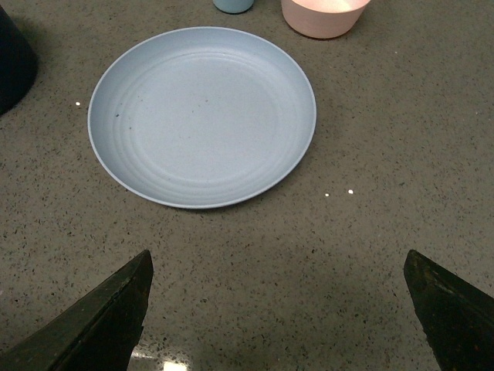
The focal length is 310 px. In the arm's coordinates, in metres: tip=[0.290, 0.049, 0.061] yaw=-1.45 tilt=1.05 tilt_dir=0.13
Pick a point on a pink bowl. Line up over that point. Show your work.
Pink bowl: at (316, 18)
Spot straight below the gripper: (254, 321)
Error right in the image ≈ 0.070 m
Error up in the image ≈ 0.325 m
Image right, in the arm's axes = (cos(yaw), sin(yaw)) = (cos(-1.45), sin(-1.45)) = (0.121, -0.993)
Image up, in the arm's axes = (-sin(yaw), cos(yaw)) = (0.993, 0.121)
Move = error right * image right + error up * image up = 0.070 * (0.121, -0.993) + 0.325 * (0.993, 0.121) = (0.331, -0.030) m
Goal = tip + move = (0.290, 0.049) + (0.331, -0.030) = (0.621, 0.019) m
Length of the move = sqrt(0.331^2 + (-0.030)^2) = 0.332 m
Already lined up (within 0.02 m)? 0.332 >= 0.02, so no
